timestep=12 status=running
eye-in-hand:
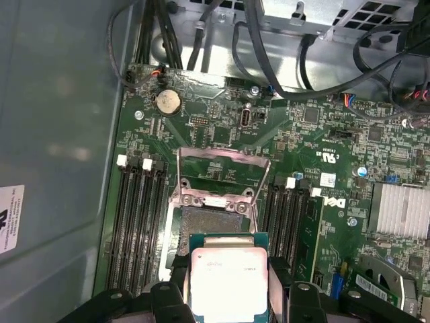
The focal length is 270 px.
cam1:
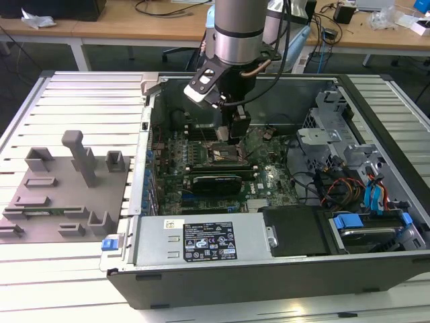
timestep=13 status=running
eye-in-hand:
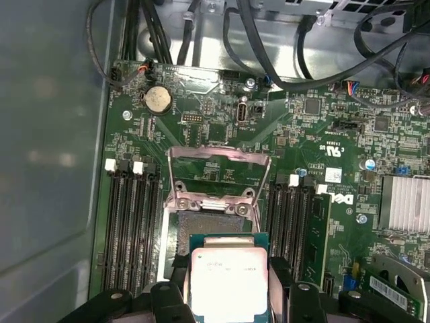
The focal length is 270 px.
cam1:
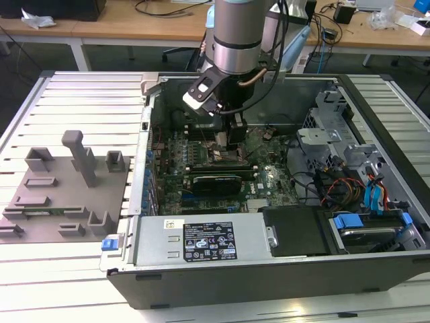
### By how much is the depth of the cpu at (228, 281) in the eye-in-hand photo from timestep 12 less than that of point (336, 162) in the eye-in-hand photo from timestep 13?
7.3 centimeters

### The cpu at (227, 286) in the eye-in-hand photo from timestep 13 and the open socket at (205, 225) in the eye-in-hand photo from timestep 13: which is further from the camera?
the open socket

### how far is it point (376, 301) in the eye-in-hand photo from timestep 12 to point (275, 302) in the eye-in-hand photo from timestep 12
approximately 4.2 centimeters

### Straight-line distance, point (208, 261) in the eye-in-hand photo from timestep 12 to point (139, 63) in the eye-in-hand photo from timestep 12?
approximately 17.6 centimeters

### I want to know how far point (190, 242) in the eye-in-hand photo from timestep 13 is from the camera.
approximately 14.6 centimeters

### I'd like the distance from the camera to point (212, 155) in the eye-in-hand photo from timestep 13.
approximately 21.3 centimeters

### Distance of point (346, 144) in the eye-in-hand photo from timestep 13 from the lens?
approximately 21.6 centimeters

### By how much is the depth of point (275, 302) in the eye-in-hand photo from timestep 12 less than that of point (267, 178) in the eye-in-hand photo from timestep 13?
9.1 centimeters

